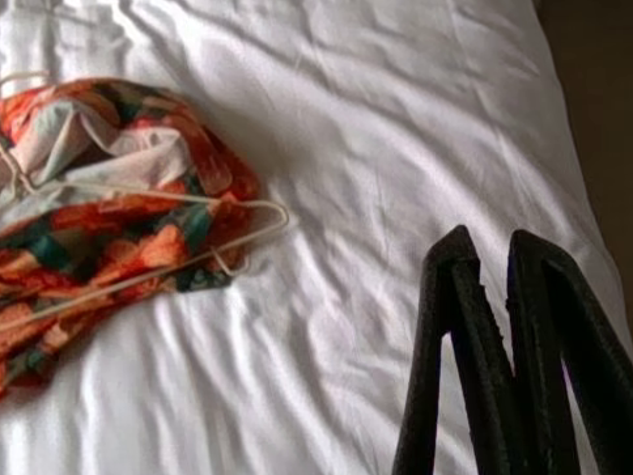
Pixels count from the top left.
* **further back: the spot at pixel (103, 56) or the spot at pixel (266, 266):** spot at pixel (103, 56)
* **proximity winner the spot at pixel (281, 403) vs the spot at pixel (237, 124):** spot at pixel (281, 403)
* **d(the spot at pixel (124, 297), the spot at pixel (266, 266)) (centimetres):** 12.1
